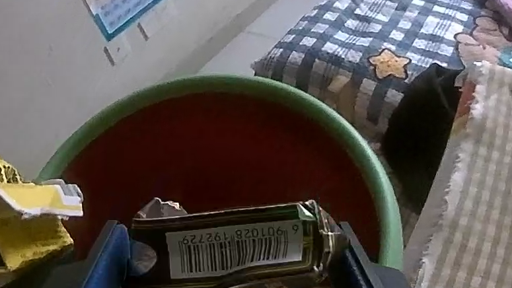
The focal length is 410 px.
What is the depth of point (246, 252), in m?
0.097
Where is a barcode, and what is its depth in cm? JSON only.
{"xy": [215, 250], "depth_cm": 9.9}
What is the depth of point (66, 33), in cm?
131.7
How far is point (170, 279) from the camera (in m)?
0.099
